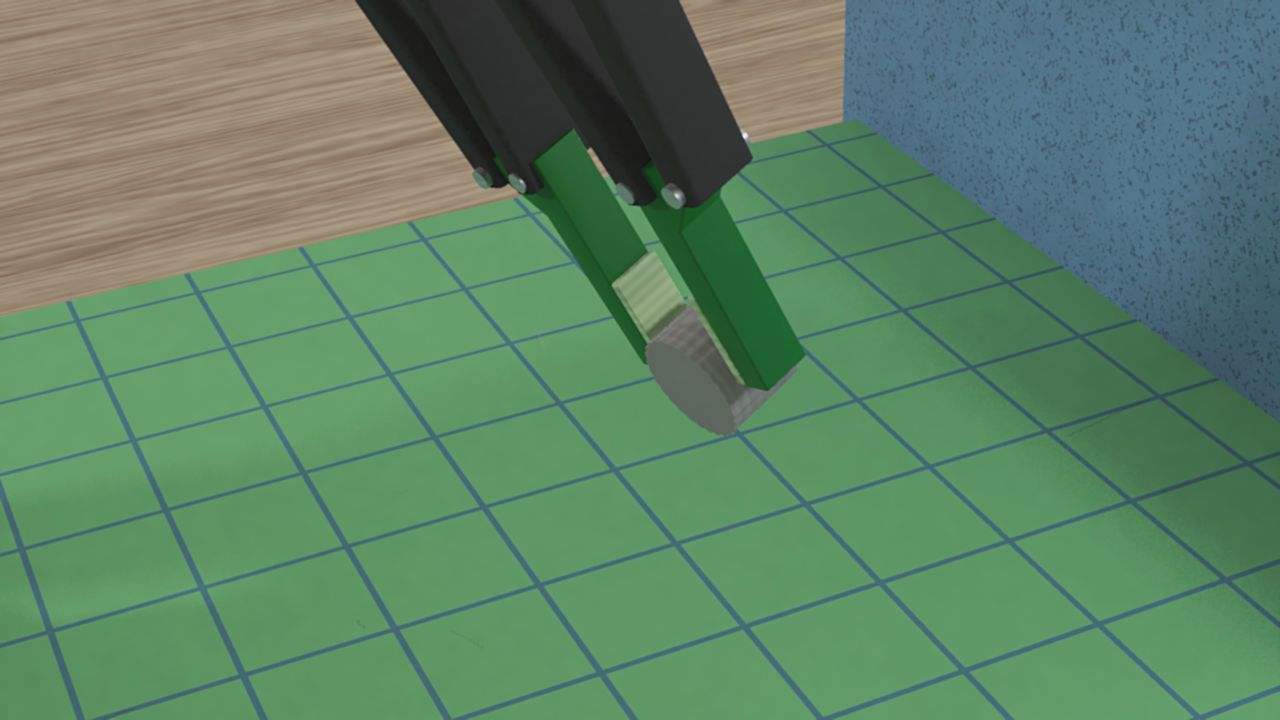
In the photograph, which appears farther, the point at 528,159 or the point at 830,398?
the point at 830,398

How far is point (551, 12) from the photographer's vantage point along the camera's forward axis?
1.154ft

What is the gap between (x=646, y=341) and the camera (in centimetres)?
41.3

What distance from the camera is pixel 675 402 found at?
1.355ft

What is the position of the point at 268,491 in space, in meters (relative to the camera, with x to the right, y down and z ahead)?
(-0.119, 0.042, 0.653)

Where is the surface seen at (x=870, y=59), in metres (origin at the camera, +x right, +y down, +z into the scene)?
(0.098, -0.127, 0.860)

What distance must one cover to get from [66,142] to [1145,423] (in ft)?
7.90

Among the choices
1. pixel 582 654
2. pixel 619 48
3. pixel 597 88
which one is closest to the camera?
pixel 619 48

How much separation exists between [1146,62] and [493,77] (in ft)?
1.19

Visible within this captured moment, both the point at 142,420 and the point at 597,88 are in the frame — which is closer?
the point at 597,88

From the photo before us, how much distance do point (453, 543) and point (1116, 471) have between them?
0.21 metres

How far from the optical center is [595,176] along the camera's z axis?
40.2 cm

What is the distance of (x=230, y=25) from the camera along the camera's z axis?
3.21 m

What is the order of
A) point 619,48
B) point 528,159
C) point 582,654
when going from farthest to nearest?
point 582,654, point 528,159, point 619,48

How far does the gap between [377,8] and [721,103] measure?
3.28 inches

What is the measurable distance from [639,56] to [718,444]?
0.34 metres

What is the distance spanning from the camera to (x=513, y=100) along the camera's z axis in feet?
1.28

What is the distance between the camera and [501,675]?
57.1 centimetres

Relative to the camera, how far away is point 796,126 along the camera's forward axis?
111.14 inches

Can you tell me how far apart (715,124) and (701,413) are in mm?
76

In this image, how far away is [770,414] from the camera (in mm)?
683

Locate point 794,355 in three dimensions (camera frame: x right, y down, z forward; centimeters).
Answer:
(3.0, -0.1, 38.8)

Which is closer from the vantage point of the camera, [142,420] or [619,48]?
[619,48]
